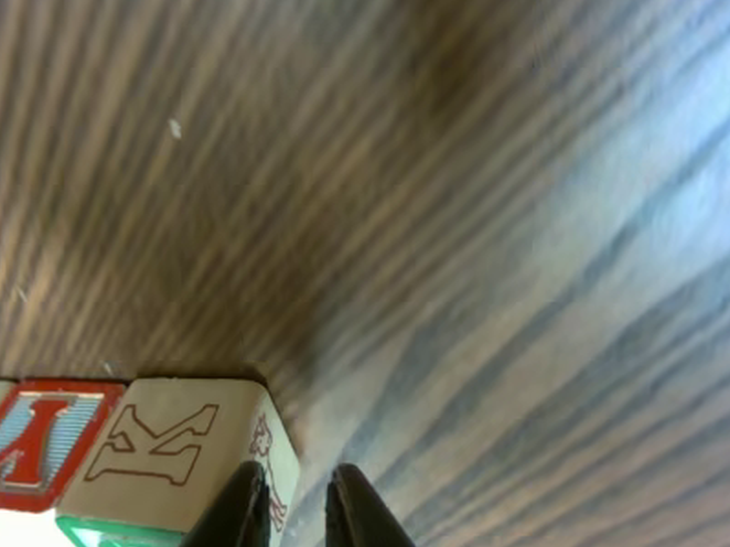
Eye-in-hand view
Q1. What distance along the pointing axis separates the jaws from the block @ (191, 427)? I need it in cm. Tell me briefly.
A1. The approach-axis offset between the TCP and the block @ (191, 427) is 1.3 cm.

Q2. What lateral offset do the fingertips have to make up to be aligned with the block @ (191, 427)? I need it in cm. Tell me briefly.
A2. Relative to the jaws, the side-to-side position of the block @ (191, 427) is 1.8 cm left.

